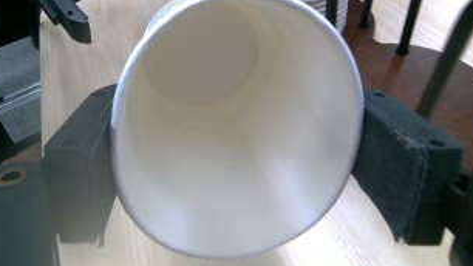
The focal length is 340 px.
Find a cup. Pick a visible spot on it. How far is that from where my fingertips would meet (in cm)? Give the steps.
Where the fingertips would meet: pixel (231, 104), depth ≈ 11.2 cm
Cup: pixel (238, 101), depth ≈ 15.1 cm
Forward = object depth - fingertip depth = 15.1 - 11.2 = 3.9 cm
Right of the fingertips ≈ 0.6 cm
Down from the fingertips ≈ 0.1 cm
Total distance = √(forward² + right² + down²) = √(3.9² + 0.6² + 0.1²) = 3.9 cm
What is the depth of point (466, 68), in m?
0.213
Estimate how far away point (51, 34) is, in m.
0.375
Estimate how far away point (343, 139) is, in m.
0.088
